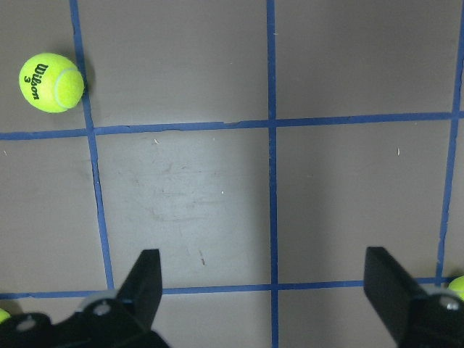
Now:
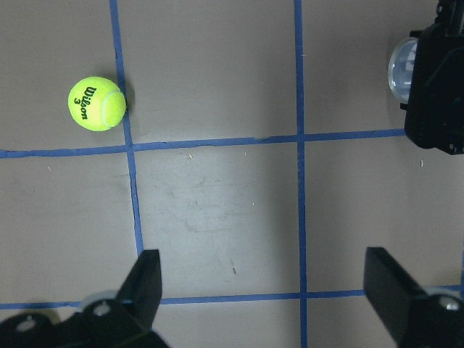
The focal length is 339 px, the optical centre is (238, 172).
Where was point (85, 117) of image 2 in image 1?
[36, 97]
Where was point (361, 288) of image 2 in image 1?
[334, 280]
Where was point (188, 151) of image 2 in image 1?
[153, 135]
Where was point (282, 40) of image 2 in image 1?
[253, 17]
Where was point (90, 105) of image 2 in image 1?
[41, 84]
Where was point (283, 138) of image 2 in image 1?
[253, 123]
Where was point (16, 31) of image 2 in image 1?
out of view
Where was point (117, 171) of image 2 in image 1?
[77, 156]
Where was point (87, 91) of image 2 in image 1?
[38, 69]
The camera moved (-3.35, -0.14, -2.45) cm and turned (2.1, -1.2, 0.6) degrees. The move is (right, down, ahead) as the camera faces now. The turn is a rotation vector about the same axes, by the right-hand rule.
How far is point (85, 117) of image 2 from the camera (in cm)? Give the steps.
Match in image 1: (36, 97)
Lens distortion: small
Corrected for the turn = (36, 97) rotated by (-2.1, 1.2, -0.6) degrees = (46, 113)
Disparity in x = 46 - 85 = -39 px
Pixels from centre = 46 - 238 = -192 px
Depth = (focal length × move right - pixels from centre × move ahead) / disparity = (339 × (-3.35) - (-192) × (-2.45)) / (-39) = (-1135.65 - 470.4) / (-39) = -1606.05 / (-39) = 41.2 cm
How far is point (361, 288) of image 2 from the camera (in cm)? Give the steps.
Match in image 1: (334, 280)
Lens distortion: small
Corrected for the turn = (334, 280) rotated by (-2.1, 1.2, -0.6) degrees = (344, 294)
Disparity in x = 344 - 361 = -17 px
Pixels from centre = 344 - 238 = 106 px
Depth = (focal length × move right - pixels from centre × move ahead) / disparity = (339 × (-3.35) - 106 × (-2.45)) / (-17) = (-1135.65 - (-259.7)) / (-17) = -875.95 / (-17) = 51.5 cm
